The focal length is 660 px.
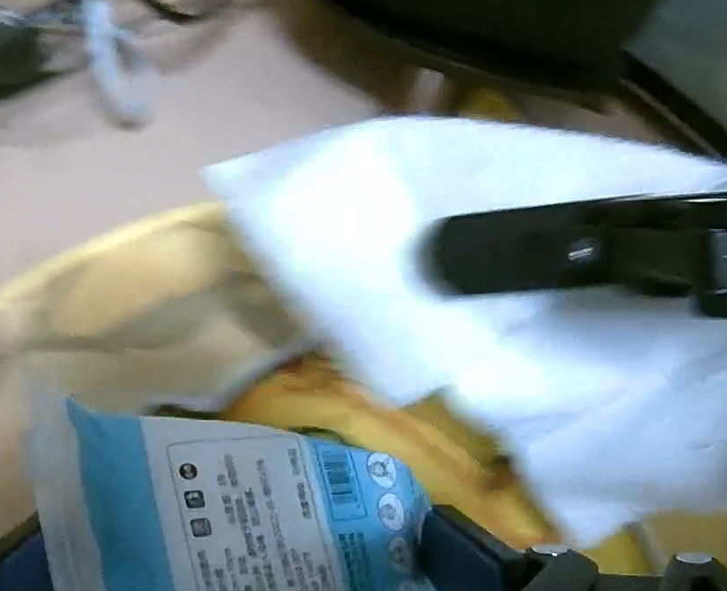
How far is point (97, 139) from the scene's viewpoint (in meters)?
0.290

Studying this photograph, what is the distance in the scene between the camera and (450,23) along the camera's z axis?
11.14 inches

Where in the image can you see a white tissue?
[583,382]

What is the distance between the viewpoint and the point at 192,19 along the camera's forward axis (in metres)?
0.294

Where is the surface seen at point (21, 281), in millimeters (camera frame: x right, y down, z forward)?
(-123, -7, 219)

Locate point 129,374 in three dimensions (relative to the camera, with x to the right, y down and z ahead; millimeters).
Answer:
(-77, 26, 210)

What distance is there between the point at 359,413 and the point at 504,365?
7.8cm

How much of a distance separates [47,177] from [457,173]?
0.648 feet

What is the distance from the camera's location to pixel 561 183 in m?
0.144

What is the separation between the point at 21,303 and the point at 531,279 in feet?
0.567

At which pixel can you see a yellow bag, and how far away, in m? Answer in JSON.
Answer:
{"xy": [34, 302], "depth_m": 0.214}

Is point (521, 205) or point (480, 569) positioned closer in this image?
point (480, 569)

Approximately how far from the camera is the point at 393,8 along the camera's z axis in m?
0.289

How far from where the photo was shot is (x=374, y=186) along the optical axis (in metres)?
0.157

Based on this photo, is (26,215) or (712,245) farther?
(26,215)

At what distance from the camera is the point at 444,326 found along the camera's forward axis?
159 millimetres

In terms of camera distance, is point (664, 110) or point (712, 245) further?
point (664, 110)

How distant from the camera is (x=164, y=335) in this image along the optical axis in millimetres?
224

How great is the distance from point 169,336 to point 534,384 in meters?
0.128
